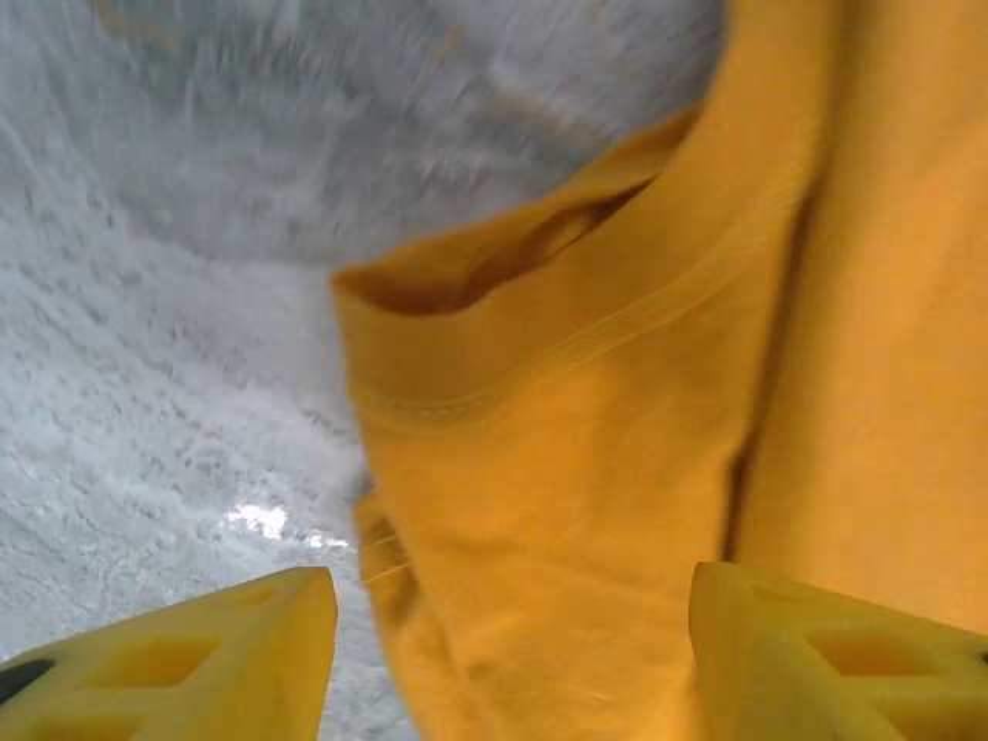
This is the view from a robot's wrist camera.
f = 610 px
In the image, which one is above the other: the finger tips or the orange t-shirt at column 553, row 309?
the orange t-shirt at column 553, row 309
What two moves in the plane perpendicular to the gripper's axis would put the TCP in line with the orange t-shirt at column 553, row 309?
0.8 centimeters to the right, then 3.2 centimeters up
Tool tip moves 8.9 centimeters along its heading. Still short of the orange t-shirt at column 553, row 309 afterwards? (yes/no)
no
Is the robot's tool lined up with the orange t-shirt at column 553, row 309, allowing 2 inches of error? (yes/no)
yes
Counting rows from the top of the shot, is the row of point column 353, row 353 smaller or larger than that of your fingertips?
smaller
